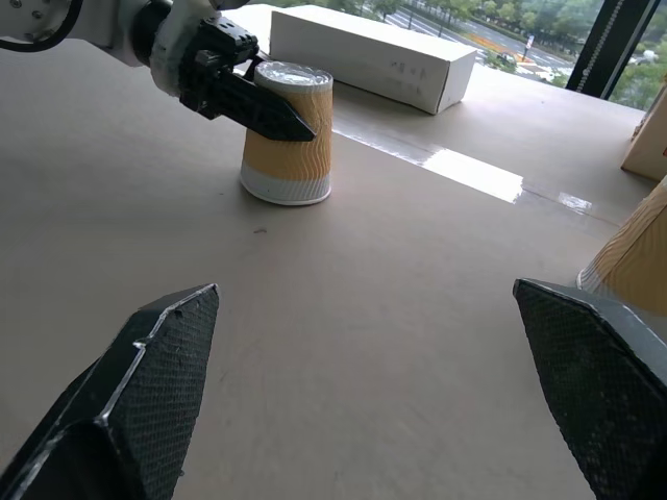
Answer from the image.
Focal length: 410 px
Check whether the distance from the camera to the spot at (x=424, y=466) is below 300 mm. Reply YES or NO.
YES
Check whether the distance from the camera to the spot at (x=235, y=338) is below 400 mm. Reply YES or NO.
YES
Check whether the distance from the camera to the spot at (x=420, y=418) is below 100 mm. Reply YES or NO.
NO
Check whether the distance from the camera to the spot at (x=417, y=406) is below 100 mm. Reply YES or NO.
NO
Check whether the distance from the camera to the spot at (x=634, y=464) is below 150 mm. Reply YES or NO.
YES
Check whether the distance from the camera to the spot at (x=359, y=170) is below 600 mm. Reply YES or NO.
YES
